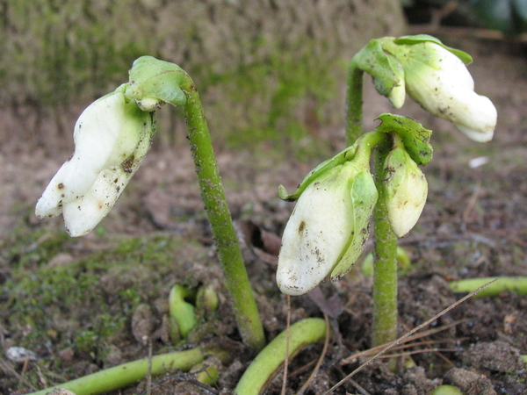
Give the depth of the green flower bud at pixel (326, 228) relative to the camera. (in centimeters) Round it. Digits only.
16

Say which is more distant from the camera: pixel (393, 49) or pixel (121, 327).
pixel (121, 327)

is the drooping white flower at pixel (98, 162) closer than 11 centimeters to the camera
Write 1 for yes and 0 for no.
0

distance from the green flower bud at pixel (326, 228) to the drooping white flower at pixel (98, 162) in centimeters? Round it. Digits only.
5

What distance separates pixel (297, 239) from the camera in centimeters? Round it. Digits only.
16

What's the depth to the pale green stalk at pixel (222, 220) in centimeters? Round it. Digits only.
18

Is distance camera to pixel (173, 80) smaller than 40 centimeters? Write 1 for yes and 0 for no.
1

